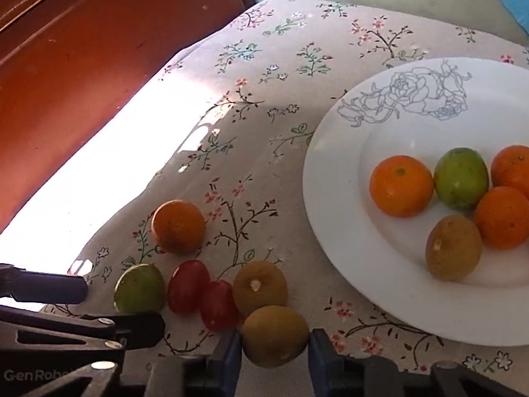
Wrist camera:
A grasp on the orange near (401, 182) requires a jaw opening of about 33mm.
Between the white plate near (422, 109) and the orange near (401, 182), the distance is 86mm.
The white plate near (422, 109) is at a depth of 240mm.
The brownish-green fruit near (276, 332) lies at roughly 138mm from the camera.
